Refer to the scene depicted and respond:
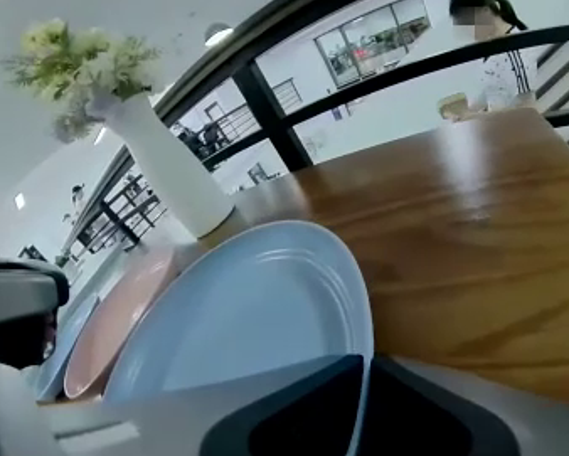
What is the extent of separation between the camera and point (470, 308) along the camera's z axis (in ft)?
0.312

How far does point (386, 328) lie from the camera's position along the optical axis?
119mm

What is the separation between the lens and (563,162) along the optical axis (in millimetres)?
106

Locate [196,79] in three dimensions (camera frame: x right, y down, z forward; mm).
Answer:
(-235, -358, 604)

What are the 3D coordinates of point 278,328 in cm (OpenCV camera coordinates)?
(-0.6, 6.8, 17.1)

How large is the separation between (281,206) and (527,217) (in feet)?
0.878

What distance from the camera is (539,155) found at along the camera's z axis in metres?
0.125

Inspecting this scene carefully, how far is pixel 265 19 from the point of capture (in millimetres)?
447

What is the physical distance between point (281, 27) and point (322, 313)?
0.545 m

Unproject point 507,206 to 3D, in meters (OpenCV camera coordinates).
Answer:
(0.137, -0.015, 0.118)

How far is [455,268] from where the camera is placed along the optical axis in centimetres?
11.6

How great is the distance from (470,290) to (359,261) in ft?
0.260

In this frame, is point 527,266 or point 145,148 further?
point 145,148

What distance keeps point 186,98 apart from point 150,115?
0.336 metres

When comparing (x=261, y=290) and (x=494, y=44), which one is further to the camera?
(x=494, y=44)

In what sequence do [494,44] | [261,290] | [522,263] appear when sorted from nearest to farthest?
1. [522,263]
2. [261,290]
3. [494,44]

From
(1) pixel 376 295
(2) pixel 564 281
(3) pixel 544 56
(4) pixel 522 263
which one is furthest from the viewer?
(3) pixel 544 56

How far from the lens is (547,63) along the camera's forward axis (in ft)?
2.891

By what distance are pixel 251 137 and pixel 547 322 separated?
0.708m

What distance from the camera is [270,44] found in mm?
494

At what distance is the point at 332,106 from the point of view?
53.6cm

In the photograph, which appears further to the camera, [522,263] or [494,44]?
[494,44]

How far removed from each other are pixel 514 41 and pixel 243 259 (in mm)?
562
